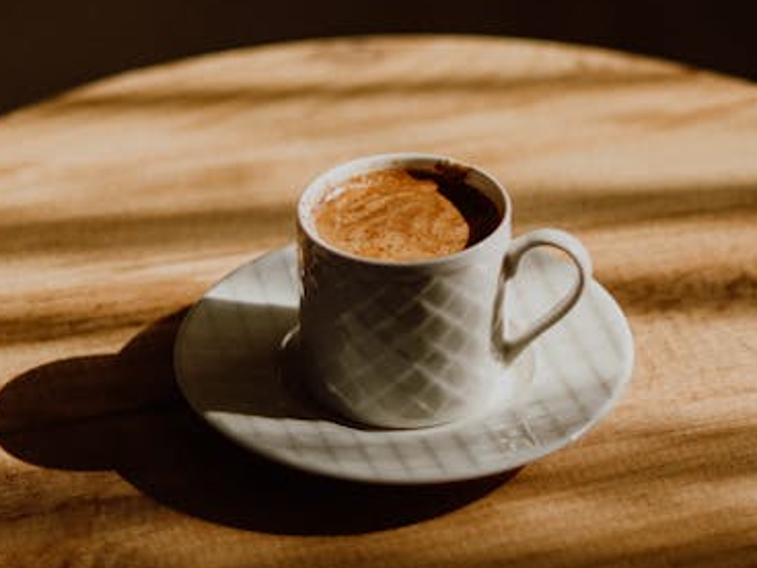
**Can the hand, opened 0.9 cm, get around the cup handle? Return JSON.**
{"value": false}

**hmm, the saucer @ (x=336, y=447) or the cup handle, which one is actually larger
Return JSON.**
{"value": "saucer"}

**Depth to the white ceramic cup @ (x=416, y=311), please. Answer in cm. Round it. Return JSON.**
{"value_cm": 61}

